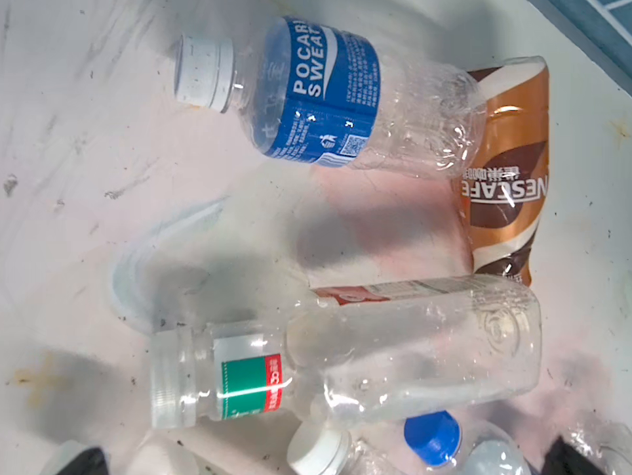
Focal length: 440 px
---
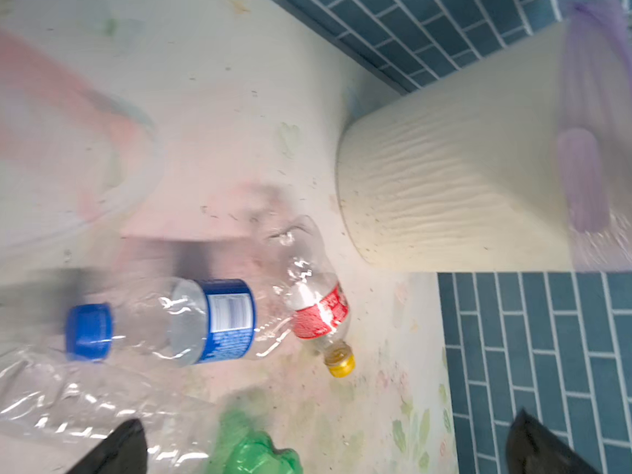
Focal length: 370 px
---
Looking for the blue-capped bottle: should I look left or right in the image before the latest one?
right
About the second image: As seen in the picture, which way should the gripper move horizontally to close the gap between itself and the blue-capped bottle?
left
